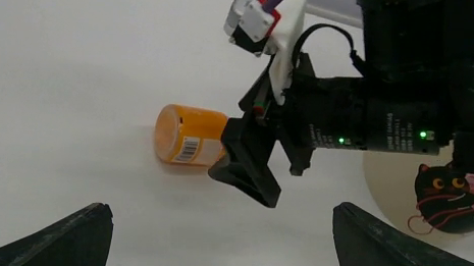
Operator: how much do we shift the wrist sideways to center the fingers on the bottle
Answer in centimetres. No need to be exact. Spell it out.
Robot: Left by five centimetres
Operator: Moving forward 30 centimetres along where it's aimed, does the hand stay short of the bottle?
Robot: Nope
